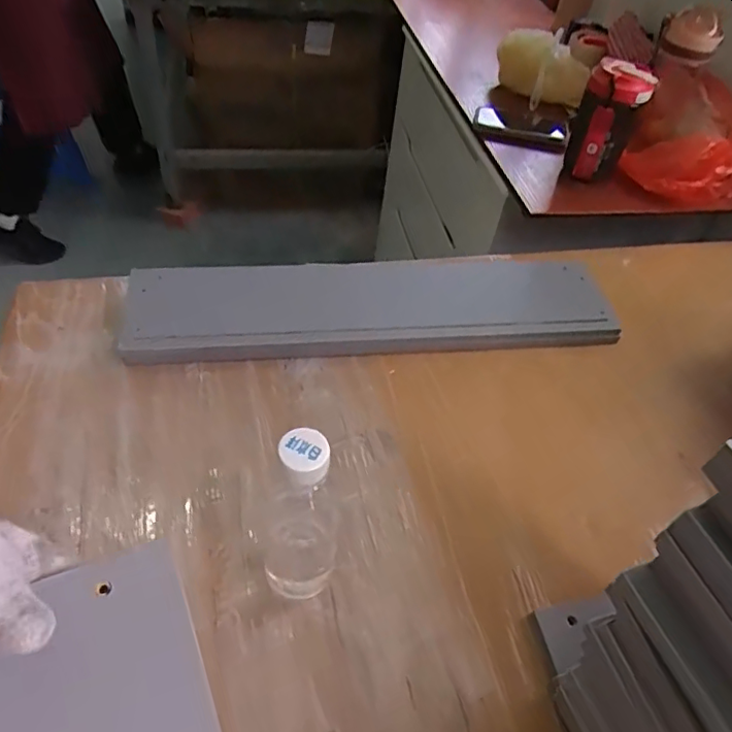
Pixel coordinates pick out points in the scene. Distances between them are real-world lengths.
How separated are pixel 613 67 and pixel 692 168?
0.18 m

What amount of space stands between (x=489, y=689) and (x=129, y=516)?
346 mm

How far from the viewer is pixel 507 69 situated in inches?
41.92

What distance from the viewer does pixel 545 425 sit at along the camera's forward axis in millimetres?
676

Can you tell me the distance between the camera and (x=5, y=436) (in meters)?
0.55

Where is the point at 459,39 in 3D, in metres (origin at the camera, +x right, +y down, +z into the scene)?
(0.285, -0.998, 1.815)

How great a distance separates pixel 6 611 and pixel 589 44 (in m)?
1.28

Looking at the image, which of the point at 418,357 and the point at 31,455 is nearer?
the point at 31,455

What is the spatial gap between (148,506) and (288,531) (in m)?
0.18

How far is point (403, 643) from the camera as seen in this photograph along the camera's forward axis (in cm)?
47.0

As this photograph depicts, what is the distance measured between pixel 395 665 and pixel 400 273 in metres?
0.46

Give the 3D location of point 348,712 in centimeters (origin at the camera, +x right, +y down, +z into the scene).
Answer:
(-1.2, 25.2, 43.2)

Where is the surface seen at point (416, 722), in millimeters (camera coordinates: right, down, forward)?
(36, 259, 432)

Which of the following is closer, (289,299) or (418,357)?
(418,357)

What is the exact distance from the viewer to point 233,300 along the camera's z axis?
738 millimetres

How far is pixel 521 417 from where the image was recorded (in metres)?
0.67

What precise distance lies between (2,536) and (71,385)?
13.04 inches

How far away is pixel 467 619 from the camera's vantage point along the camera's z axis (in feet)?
1.59

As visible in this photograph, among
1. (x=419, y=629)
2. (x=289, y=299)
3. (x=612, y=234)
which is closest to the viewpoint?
(x=419, y=629)

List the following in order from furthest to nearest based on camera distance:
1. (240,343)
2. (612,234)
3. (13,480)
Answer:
1. (612,234)
2. (240,343)
3. (13,480)

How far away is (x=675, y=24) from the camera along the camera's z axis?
2.682 feet

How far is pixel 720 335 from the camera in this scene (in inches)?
29.83
